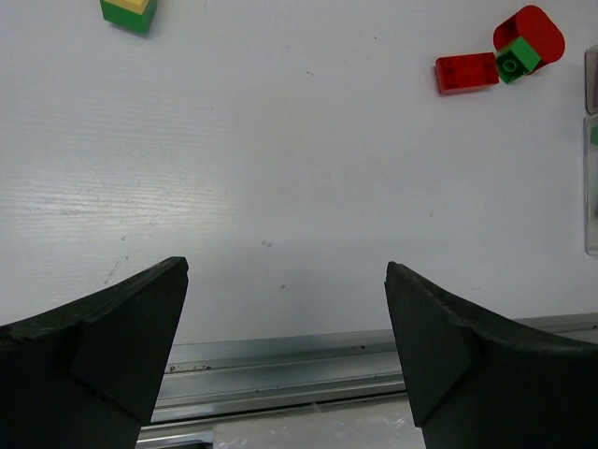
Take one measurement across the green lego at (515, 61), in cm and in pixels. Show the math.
Real span ~ 3.3 cm
Opposite edges: (506, 47), (525, 74)
Span in the image = sqrt((525 - 506)**2 + (74 - 47)**2) = 33 px
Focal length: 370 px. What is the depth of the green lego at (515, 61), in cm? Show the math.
Depth = focal length * real span / span in the image = 370 * 3.3 / 33 = 37.0 cm
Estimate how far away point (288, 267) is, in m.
0.328
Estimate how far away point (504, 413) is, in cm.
6.5
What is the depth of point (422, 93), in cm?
36.1
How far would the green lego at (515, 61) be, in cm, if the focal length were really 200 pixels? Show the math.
Depth = focal length * real span / span in the image = 200 * 3.3 / 33 = 20.0 cm
